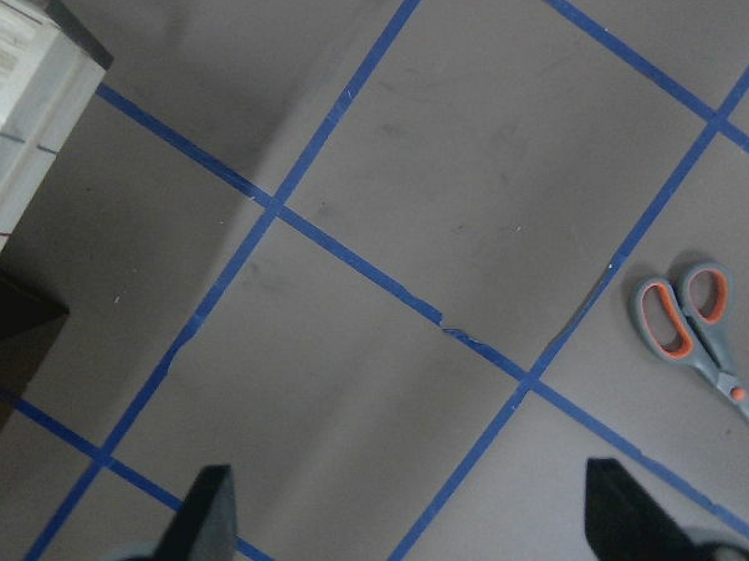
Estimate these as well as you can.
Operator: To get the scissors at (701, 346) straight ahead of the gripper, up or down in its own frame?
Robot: Down.
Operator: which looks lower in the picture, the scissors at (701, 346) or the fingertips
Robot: The fingertips.
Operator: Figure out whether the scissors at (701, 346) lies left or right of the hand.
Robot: Right.
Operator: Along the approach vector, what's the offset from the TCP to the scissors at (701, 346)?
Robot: 278mm.
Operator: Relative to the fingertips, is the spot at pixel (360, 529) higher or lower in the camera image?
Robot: Lower.
